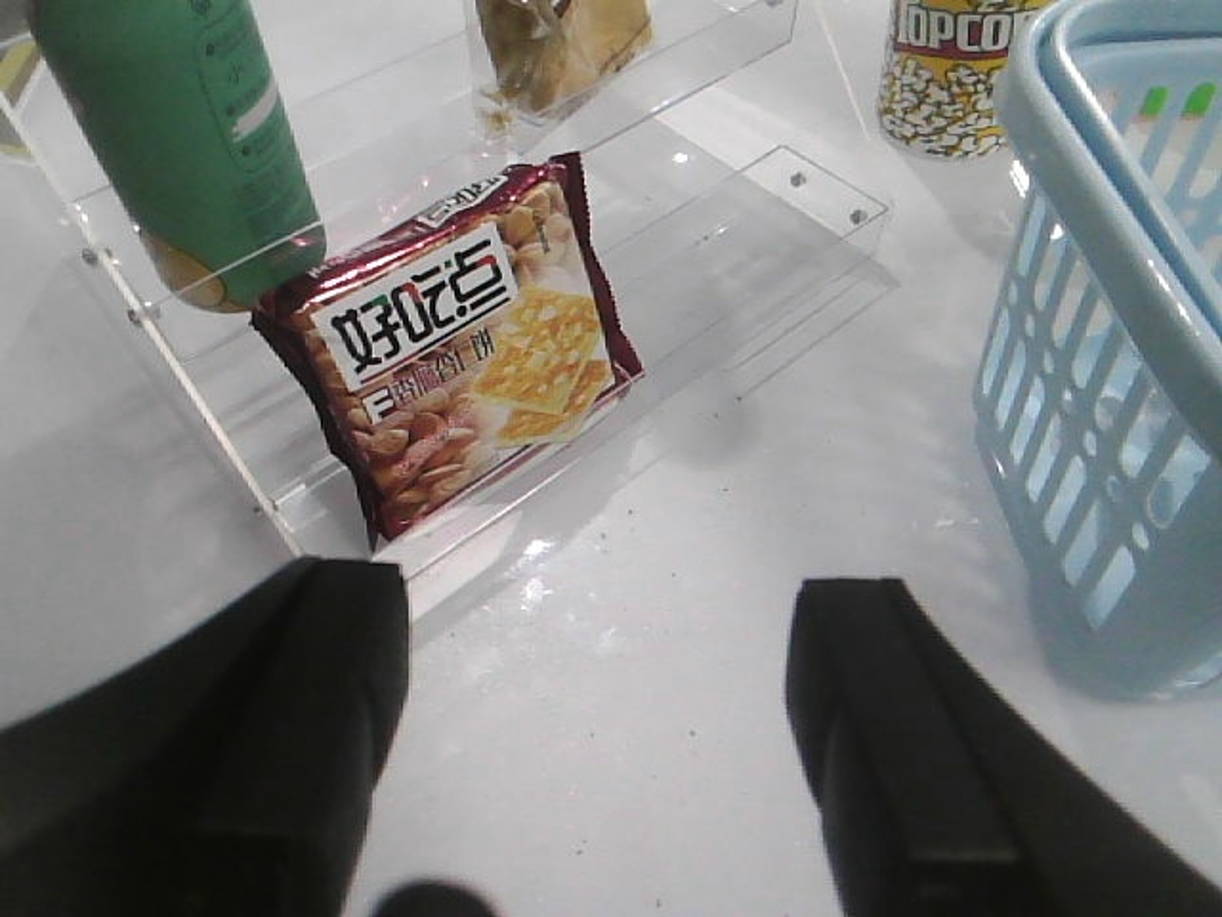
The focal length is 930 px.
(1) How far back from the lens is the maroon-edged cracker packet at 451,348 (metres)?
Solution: Maybe 0.369 metres.
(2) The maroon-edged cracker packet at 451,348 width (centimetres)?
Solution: roughly 13.6 centimetres
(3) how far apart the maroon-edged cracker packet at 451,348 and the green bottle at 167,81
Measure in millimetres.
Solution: roughly 131 millimetres
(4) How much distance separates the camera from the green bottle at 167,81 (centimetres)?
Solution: Depth: 29.3 centimetres.
